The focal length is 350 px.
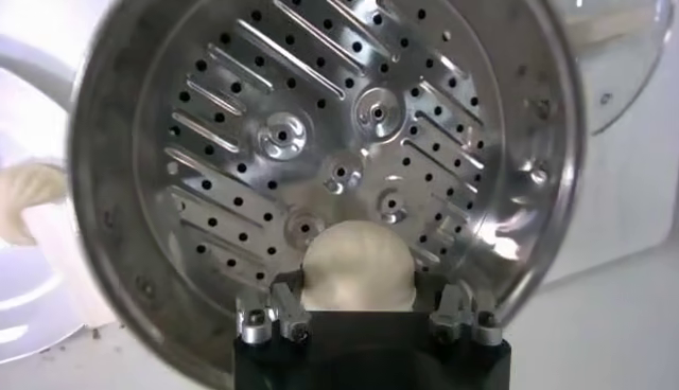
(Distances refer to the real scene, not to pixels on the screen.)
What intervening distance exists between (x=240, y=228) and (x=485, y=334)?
17.8 centimetres

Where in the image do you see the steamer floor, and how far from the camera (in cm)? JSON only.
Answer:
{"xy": [319, 127], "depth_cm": 25.0}

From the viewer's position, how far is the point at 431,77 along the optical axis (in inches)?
10.20

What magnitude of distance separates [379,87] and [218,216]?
0.15 m

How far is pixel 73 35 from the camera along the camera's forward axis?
321mm

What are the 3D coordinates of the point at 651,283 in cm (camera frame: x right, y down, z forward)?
(45.2, 12.4, 51.1)

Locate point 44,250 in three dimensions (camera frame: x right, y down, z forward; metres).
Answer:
(-0.167, 0.029, 0.194)

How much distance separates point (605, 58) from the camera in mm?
454

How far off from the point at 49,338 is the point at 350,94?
41.8 centimetres

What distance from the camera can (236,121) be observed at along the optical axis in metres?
0.24

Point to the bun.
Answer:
[358,268]

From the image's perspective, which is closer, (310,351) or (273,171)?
(310,351)

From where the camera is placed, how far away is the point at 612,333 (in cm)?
45.0

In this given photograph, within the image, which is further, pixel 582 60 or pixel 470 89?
pixel 582 60

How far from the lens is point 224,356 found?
0.722ft

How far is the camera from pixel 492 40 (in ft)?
0.81

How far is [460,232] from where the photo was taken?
0.29 metres

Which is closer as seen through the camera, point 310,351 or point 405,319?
point 310,351

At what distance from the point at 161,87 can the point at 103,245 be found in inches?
3.93
